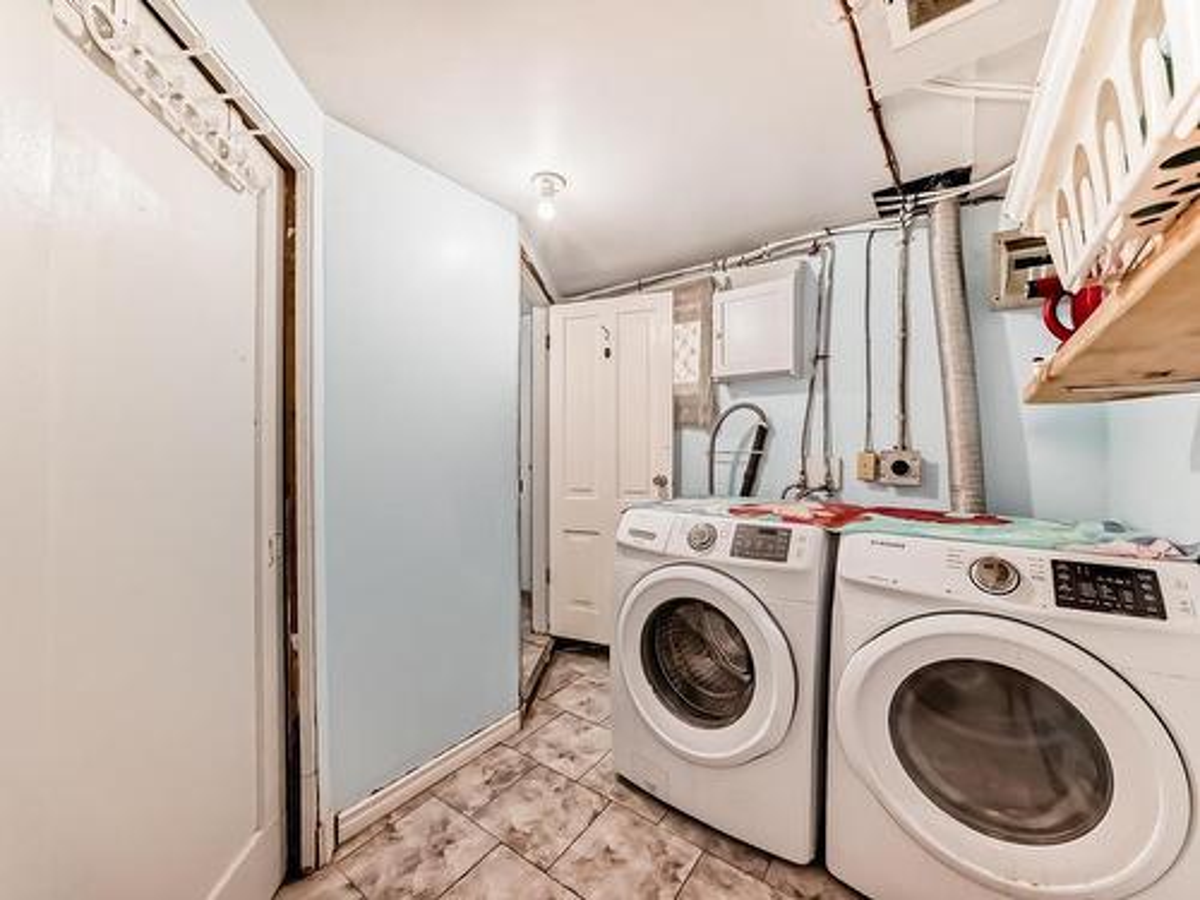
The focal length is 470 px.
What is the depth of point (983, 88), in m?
1.247
